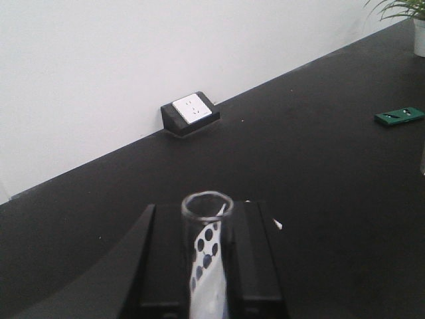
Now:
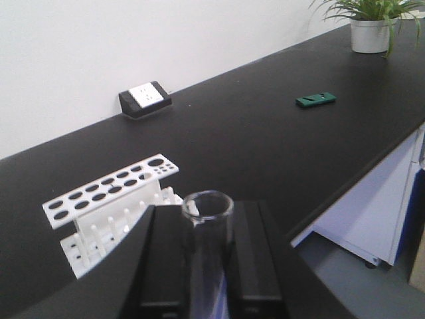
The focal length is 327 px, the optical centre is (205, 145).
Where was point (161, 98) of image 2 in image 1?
[209, 112]
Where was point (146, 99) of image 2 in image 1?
[193, 113]
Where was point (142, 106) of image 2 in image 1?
[189, 122]
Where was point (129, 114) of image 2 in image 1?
[172, 131]
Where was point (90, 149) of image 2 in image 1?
[135, 176]
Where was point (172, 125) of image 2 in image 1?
[229, 147]
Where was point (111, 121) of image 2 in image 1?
[152, 139]
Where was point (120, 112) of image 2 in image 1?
[162, 128]
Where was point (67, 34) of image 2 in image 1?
[107, 39]
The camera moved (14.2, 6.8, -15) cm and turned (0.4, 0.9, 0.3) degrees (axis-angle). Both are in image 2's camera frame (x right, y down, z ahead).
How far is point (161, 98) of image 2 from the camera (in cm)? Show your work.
Match in image 1: (209, 112)
Lens distortion: small
Without the rotation = (209, 112) rotated by (-0.4, -0.9, -0.3) degrees = (204, 114)
Disparity in x = 204 - 161 = 43 px
Pixels from centre = 204 - 205 = -1 px
Depth = (focal length × move right - pixels from centre × move ahead) / disparity = (327 × 14.2 - (-1) × (-15)) / 43 = (4643.4 - 15) / 43 = 4628.4 / 43 = 107.6 cm
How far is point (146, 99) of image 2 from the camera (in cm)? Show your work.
Match in image 1: (193, 113)
Lens distortion: small
Without the rotation = (193, 113) rotated by (-0.4, -0.9, -0.3) degrees = (188, 115)
Disparity in x = 188 - 146 = 42 px
Pixels from centre = 188 - 205 = -17 px
Depth = (focal length × move right - pixels from centre × move ahead) / disparity = (327 × 14.2 - (-17) × (-15)) / 42 = (4643.4 - 255) / 42 = 4388.4 / 42 = 104.5 cm
